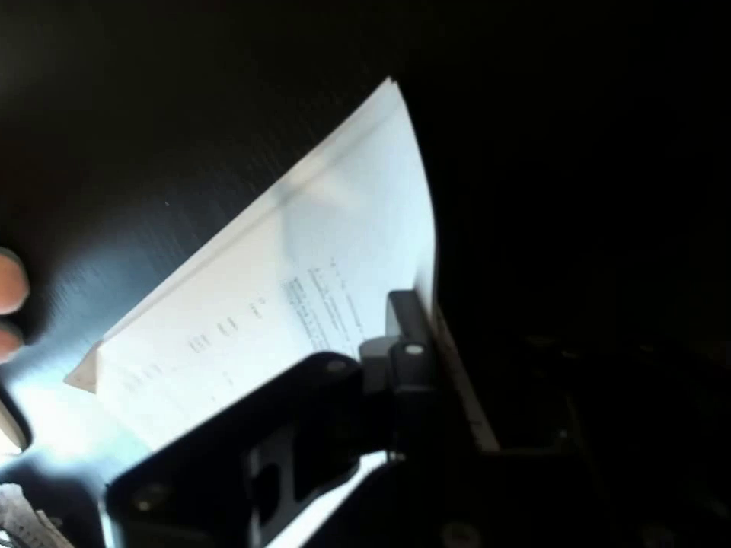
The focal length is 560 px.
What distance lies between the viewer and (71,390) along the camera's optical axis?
0.357 meters

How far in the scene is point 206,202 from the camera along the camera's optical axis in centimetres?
22.6

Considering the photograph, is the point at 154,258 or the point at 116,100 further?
the point at 154,258

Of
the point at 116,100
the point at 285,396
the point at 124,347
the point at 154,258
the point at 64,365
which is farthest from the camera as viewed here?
the point at 64,365

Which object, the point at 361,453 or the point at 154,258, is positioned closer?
the point at 361,453

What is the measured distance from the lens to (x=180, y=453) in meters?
0.092

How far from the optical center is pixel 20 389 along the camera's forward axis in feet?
1.269

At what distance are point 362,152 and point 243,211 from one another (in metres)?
0.065

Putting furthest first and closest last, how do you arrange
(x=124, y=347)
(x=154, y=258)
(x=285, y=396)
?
(x=124, y=347) > (x=154, y=258) > (x=285, y=396)

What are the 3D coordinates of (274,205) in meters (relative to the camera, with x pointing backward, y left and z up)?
(-0.202, 0.033, 0.025)

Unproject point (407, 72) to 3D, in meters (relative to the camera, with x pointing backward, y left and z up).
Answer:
(-0.166, -0.012, 0.059)

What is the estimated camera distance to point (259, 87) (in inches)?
7.42

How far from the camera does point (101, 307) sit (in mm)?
297

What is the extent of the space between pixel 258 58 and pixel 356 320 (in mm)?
96

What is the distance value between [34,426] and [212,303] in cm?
27.3

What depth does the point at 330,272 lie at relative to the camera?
20.0 cm

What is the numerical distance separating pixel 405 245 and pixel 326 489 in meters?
0.083

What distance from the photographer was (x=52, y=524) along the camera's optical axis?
1.534 ft

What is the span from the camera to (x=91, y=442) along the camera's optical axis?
0.384 metres

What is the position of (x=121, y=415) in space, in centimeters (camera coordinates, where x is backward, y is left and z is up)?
(-32.1, 14.4, -8.4)

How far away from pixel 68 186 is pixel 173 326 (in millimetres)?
83

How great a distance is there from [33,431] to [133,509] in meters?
0.410

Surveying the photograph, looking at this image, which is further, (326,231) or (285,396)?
(326,231)
